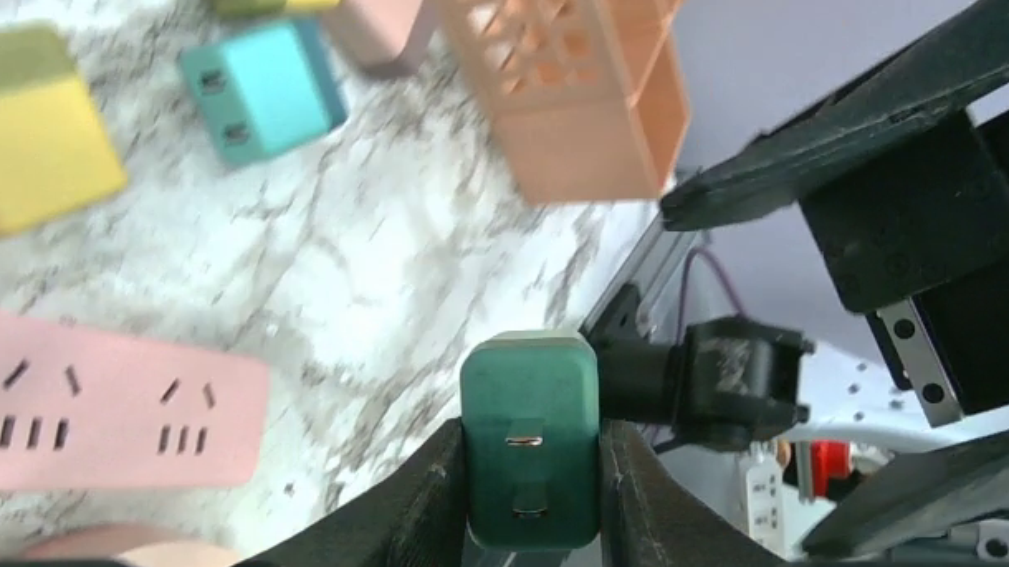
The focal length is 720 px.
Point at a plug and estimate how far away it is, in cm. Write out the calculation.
Position in the image: (258, 76)
Endpoints: (200, 113), (331, 70)
Apparent span = √((331 - 200)² + (113 - 70)²) = 138 px
True span ≈ 4.8 cm
Depth = focal length × true span / apparent span = 720 × 4.8 / 138 = 25.0 cm
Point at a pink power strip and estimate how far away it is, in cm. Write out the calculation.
Position in the image: (15, 404)
Endpoints: (66, 326), (66, 488)
Apparent span = 488 - 326 = 162 px
True span ≈ 4.3 cm
Depth = focal length × true span / apparent span = 720 × 4.3 / 162 = 19.1 cm
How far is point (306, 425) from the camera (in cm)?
29.9
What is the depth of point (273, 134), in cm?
24.9
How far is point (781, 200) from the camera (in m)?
0.18
